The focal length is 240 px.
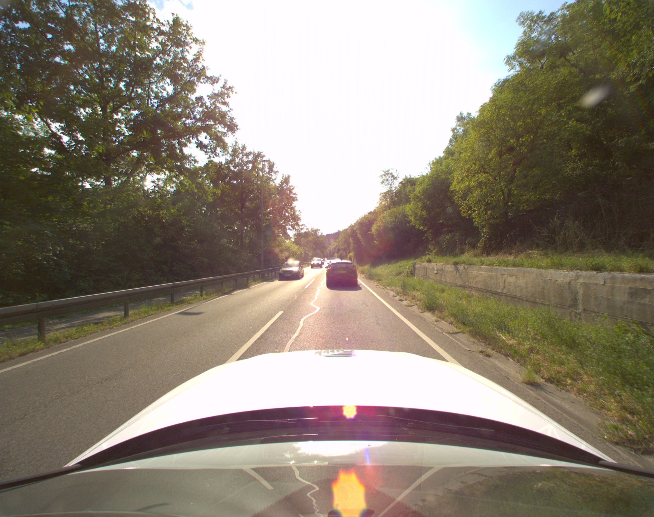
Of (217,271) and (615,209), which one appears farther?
(217,271)

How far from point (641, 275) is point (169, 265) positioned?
17.9 meters

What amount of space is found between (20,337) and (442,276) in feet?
41.2

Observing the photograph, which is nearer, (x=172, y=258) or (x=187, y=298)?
(x=187, y=298)

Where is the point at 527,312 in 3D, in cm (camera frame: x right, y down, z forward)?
(403, 112, 504)

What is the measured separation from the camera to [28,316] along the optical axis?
15.3ft

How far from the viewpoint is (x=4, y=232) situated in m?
6.96

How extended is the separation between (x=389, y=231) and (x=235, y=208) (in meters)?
18.0

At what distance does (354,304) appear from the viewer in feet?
26.7

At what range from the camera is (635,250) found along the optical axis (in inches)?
209

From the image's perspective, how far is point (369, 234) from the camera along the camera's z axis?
32.2m

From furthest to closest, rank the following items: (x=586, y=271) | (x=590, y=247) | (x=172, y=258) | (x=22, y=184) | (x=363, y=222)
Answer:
(x=363, y=222) → (x=172, y=258) → (x=22, y=184) → (x=590, y=247) → (x=586, y=271)

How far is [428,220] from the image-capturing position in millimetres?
17952

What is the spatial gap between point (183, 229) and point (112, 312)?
7311mm

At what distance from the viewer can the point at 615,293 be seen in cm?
407

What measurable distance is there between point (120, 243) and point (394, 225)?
2129 centimetres

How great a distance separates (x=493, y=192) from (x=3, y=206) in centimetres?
1684

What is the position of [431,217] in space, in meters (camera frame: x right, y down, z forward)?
(7.32, -2.83, 17.99)

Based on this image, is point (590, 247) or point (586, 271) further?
point (590, 247)

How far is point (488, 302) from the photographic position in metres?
7.03

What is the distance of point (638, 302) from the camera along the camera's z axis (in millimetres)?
3745

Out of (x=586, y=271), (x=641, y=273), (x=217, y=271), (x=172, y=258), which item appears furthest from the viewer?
(x=217, y=271)

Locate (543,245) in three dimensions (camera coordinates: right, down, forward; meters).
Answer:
(6.90, -0.37, 7.97)
